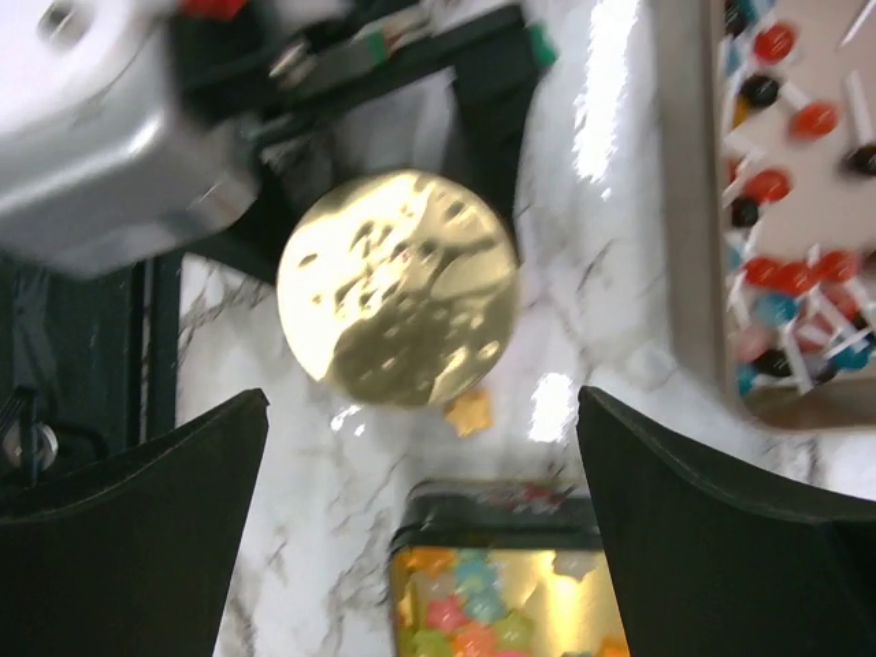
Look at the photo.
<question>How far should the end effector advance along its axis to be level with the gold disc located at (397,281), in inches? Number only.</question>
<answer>1.9</answer>
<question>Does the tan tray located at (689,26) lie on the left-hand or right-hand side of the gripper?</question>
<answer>right</answer>
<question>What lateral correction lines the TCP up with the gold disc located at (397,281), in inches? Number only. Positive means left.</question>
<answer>0.3</answer>
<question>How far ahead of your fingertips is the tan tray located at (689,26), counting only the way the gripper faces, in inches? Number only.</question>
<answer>4.4</answer>
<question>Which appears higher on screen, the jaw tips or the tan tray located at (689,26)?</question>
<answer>the tan tray located at (689,26)</answer>
